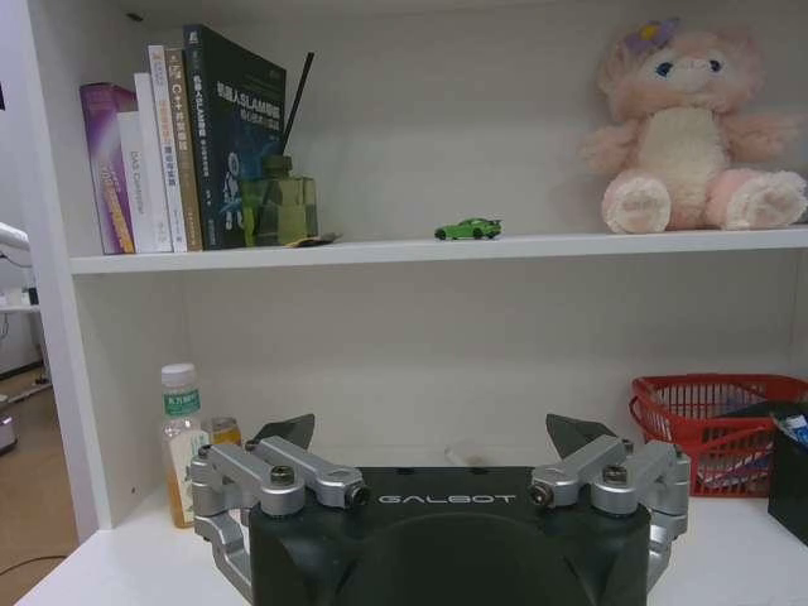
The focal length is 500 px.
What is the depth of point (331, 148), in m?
0.76
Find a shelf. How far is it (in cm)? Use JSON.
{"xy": [429, 250], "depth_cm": 53.7}
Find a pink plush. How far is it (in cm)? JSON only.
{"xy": [693, 126], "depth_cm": 60.2}
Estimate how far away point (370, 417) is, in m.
0.83
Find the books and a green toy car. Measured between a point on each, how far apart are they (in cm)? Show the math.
Books: pixel (184, 140), depth ≈ 58.7 cm
Green toy car: pixel (467, 227), depth ≈ 58.9 cm
Offset across the image ≈ 35.1 cm
Depth offset = 58.9 − 58.7 = 0.2 cm
Straight-line distance = √(offset across the image² + depth offset²) = √(35.1² + 0.2²) = 35.1 cm
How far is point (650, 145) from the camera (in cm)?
61.6
